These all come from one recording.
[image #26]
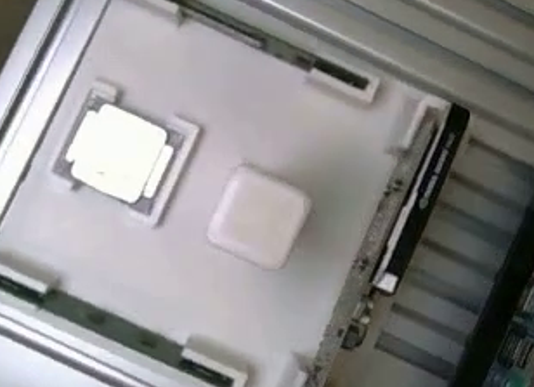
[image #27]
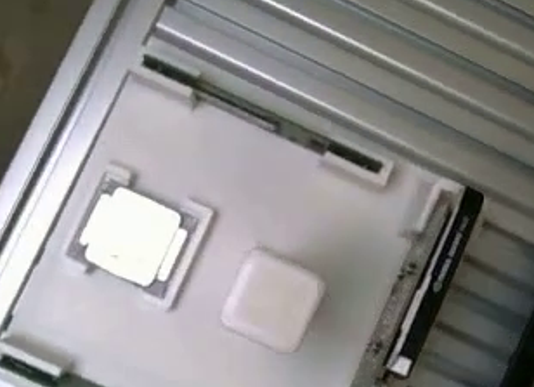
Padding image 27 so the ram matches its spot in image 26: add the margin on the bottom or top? bottom
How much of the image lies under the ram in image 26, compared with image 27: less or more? more
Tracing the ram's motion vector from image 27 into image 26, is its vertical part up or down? up
